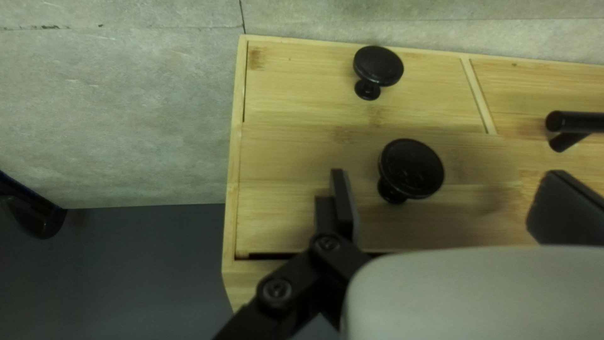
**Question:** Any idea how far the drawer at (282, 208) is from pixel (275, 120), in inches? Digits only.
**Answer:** 2.2

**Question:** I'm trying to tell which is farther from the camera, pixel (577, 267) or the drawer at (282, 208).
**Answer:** drawer at (282, 208)

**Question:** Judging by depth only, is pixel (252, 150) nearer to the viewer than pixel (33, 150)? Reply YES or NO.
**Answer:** YES

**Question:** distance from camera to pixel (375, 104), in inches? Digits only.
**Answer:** 8.3

